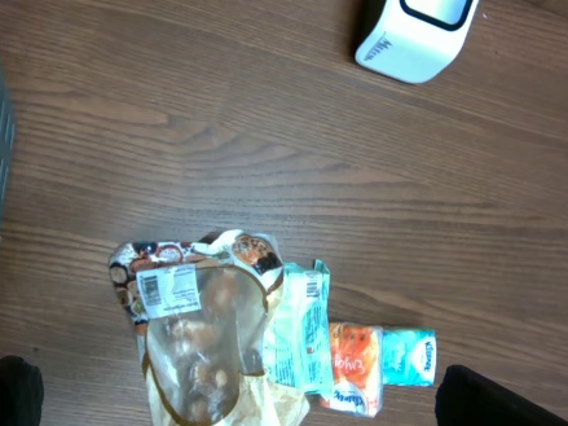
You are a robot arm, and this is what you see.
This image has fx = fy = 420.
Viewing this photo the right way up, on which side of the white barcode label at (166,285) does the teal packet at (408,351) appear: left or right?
right
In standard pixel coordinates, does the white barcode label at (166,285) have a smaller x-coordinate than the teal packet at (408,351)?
yes
